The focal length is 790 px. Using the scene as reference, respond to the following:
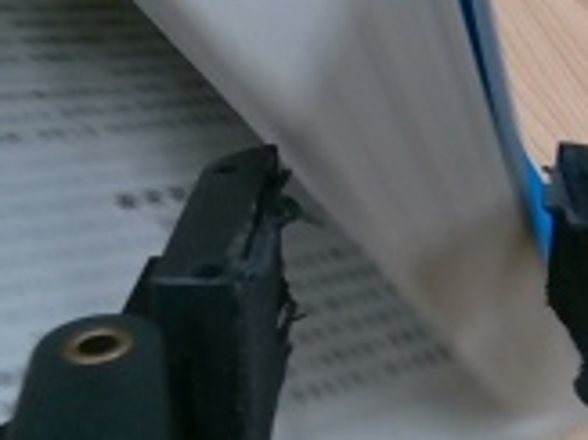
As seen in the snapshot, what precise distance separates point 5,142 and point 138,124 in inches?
1.39

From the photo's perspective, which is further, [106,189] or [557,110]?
[557,110]

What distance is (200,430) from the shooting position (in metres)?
0.07

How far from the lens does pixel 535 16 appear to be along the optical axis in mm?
300

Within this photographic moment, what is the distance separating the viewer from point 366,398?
0.648 ft

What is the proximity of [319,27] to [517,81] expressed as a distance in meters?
0.20

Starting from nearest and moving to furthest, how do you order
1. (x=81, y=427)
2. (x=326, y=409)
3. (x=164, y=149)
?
(x=81, y=427) → (x=326, y=409) → (x=164, y=149)

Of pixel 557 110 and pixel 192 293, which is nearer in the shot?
pixel 192 293

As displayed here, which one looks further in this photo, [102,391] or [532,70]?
[532,70]

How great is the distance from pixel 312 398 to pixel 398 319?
3.4cm

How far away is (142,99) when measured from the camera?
0.23 m

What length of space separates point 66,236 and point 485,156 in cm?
13.2

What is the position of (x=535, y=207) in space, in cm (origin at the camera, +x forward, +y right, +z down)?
(10.1, 3.2, -0.2)

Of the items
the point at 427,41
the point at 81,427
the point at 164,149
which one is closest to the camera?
the point at 81,427

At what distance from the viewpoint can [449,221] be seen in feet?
0.33

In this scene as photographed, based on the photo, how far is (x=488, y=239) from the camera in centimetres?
10.1

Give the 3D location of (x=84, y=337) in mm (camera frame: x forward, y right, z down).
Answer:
(70, -18, 10)

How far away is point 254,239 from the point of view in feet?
0.27

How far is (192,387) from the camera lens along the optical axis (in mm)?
74

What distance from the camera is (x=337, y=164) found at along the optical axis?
0.323 ft

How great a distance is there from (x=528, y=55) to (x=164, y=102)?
5.50 inches

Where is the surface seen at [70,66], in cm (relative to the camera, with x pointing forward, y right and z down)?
(23.1, -6.5, -4.5)

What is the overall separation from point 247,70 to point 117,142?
0.417ft
